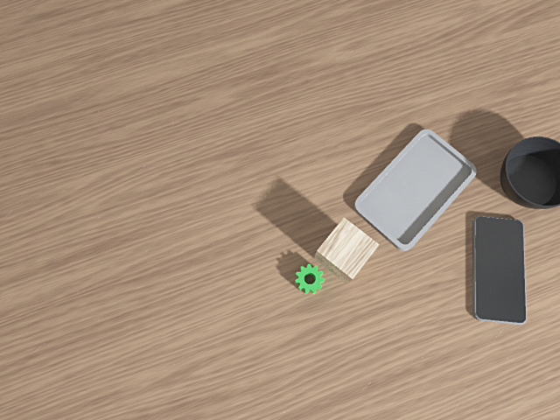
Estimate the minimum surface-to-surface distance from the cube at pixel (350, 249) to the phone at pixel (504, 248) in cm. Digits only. 14
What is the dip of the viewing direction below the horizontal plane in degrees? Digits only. 75
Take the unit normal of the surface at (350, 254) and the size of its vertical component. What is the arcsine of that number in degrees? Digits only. 90
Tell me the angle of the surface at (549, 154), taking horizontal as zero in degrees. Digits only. 72
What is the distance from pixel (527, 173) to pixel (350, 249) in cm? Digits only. 30
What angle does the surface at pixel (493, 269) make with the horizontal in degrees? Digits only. 0
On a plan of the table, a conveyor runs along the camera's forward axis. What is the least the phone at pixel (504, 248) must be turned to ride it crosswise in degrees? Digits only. 84
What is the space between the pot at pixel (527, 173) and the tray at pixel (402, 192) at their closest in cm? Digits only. 3
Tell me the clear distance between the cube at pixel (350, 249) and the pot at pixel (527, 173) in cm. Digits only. 20
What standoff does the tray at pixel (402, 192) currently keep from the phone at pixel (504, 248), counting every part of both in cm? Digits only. 4
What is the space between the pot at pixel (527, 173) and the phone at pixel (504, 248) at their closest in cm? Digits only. 2
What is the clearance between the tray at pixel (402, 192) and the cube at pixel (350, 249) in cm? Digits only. 3
